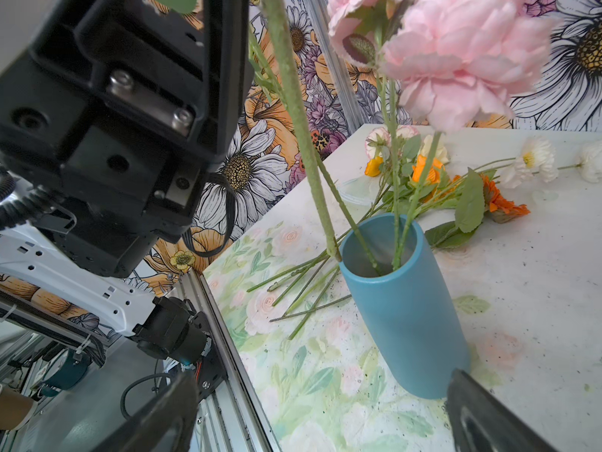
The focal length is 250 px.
The separation between the fingertips and the blue vase at (401, 306) measures 11.6 cm.
